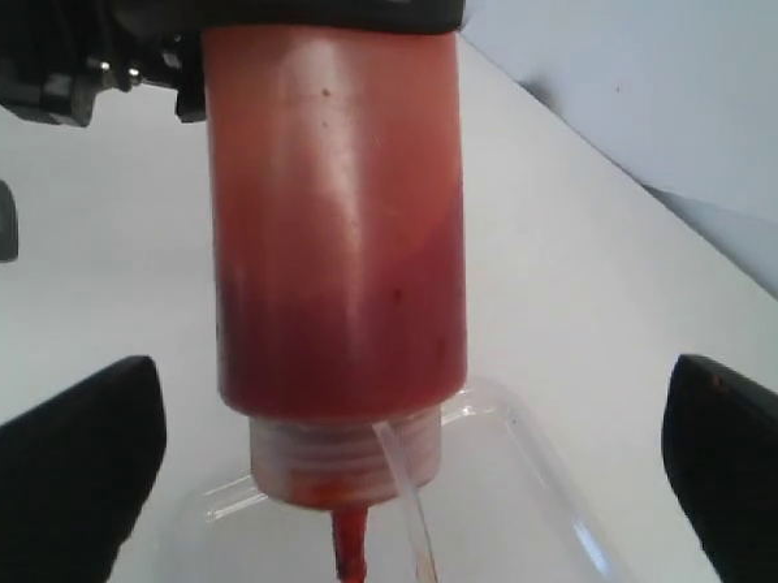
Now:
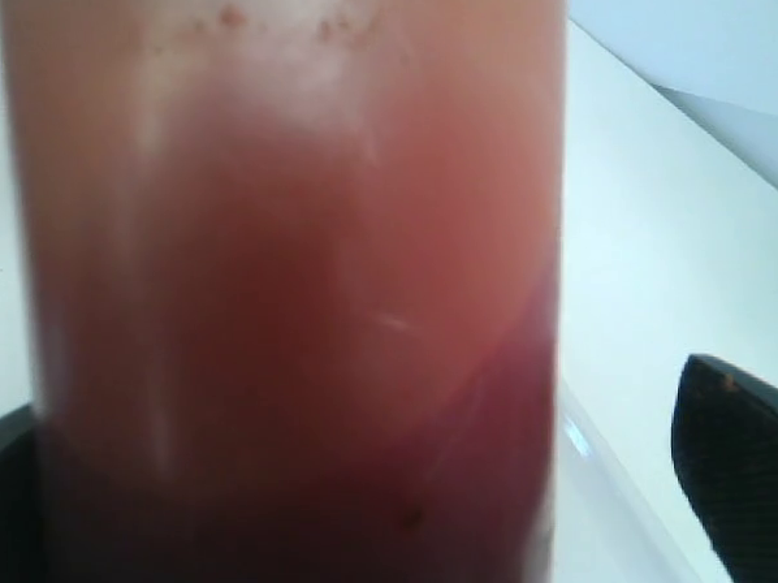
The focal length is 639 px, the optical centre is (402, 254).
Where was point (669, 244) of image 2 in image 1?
[665, 329]
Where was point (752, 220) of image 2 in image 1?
[742, 310]
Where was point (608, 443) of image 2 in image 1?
[601, 503]
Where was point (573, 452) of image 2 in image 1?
[569, 510]
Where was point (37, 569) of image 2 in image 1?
on the gripper
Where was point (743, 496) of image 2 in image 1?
on the gripper
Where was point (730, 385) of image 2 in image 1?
on the gripper
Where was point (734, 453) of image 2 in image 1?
on the gripper
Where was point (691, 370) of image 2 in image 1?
on the gripper
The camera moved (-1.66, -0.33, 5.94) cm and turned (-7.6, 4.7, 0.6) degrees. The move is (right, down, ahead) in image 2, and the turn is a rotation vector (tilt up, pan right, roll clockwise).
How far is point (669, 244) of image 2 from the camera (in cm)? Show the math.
Same point in image 1: (665, 329)
Lens distortion: small
Without the rotation = (665, 329) rotated by (7.6, -4.7, -0.6) degrees = (604, 241)
Disparity in x = 604 − 669 = -65 px
Pixels from centre = 604 − 402 = 202 px
Depth = (focal length × move right − pixels from centre × move ahead) ÷ disparity = (639 × (-1.66) − 202 × 5.94) ÷ (-65) = (-1060.74 − 1199.88) ÷ (-65) = -2260.62 ÷ (-65) = 34.8 cm
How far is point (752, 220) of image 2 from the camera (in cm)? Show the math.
Same point in image 1: (742, 310)
Lens distortion: small
Without the rotation = (742, 310) rotated by (7.6, -4.7, -0.6) degrees = (677, 221)
Disparity in x = 677 − 752 = -75 px
Pixels from centre = 677 − 402 = 275 px
Depth = (focal length × move right − pixels from centre × move ahead) ÷ disparity = (639 × (-1.66) − 275 × 5.94) ÷ (-75) = (-1060.74 − 1633.5) ÷ (-75) = -2694.24 ÷ (-75) = 35.9 cm
